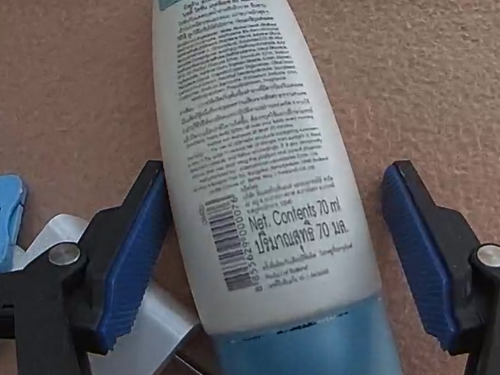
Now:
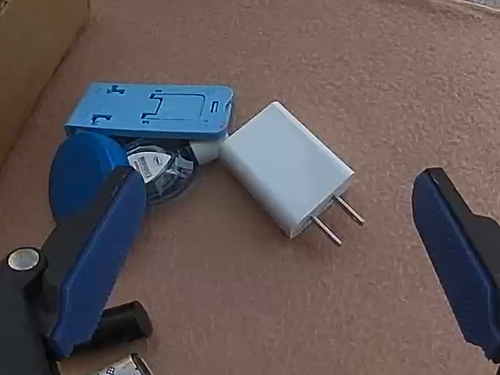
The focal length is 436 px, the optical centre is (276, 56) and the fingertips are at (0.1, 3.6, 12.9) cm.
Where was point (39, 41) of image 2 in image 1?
out of view
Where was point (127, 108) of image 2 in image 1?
out of view
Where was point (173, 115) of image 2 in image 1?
out of view
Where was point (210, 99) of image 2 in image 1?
out of view
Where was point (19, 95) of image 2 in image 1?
out of view
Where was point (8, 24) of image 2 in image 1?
out of view
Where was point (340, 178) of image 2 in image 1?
[170, 340]
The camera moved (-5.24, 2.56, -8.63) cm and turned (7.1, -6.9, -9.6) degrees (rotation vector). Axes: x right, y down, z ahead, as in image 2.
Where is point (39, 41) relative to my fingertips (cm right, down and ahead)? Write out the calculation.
Match in image 1: out of view, so can't triangulate
Estimated depth ≈ 19.7 cm
Right of the camera ≈ -12.0 cm
Down from the camera ≈ -0.8 cm
Offset = (right, down, depth) − fingertips = (-12.0, -0.8, 19.7) − (0.1, 3.6, 12.9) = (-12.1, -4.4, 6.8) cm
If I closed now, would that point be between the fingertips? no
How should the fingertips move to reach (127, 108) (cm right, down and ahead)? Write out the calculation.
Match in image 1: out of view, so can't triangulate
Estimated depth ≈ 19.3 cm
Right of the camera ≈ -6.9 cm
Down from the camera ≈ 2.4 cm
Offset = (right, down, depth) − fingertips = (-6.9, 2.4, 19.3) − (0.1, 3.6, 12.9) = (-7.0, -1.2, 6.4) cm
If I closed now, would that point be between the fingertips? no
